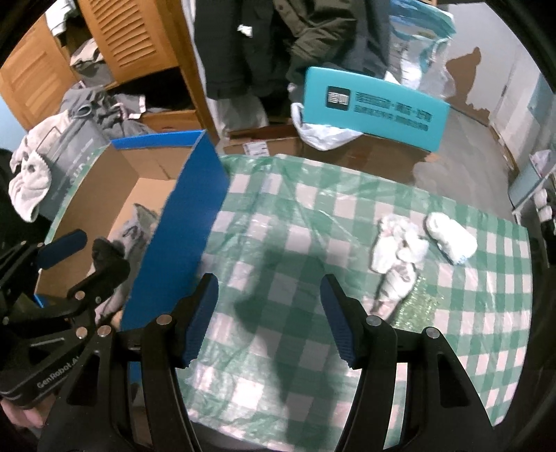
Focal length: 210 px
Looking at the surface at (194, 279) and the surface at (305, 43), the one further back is the surface at (305, 43).
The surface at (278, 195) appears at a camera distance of 12 in.
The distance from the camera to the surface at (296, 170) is 12 in.
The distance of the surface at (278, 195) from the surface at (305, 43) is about 13 in.
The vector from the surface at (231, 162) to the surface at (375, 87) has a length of 13 in.
